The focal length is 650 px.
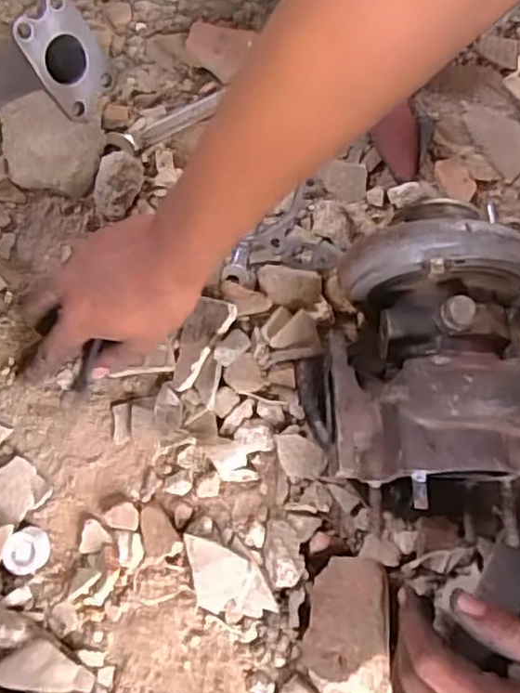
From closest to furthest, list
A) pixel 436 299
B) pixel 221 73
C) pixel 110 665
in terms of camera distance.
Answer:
pixel 436 299
pixel 110 665
pixel 221 73

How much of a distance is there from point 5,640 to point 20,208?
31.0 centimetres

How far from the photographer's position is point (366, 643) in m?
0.439

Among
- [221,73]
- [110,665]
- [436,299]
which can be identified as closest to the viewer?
[436,299]

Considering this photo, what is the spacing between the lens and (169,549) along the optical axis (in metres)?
0.471

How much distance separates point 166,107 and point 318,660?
43.2cm

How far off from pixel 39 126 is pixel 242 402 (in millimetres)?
274

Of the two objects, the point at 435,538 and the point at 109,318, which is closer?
the point at 109,318

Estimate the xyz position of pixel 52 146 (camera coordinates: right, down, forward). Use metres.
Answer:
(-0.167, -0.161, 0.497)

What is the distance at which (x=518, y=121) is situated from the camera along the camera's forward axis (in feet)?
1.845

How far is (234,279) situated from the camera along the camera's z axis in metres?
0.514

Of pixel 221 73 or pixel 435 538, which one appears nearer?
pixel 435 538

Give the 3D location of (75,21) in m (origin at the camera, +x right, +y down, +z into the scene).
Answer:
(-0.135, -0.238, 0.441)

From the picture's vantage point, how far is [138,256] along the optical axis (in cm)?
41.6

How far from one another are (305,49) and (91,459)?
337 mm

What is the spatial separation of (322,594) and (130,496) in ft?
0.485

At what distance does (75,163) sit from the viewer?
0.502 metres

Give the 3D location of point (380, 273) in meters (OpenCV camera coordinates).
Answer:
(0.074, -0.046, 0.401)

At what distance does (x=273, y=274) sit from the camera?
1.642ft

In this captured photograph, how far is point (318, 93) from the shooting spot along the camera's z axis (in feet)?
0.935

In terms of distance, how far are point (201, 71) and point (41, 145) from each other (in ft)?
0.528

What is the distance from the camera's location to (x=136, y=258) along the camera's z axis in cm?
41.6

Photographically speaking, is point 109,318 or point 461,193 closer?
point 109,318
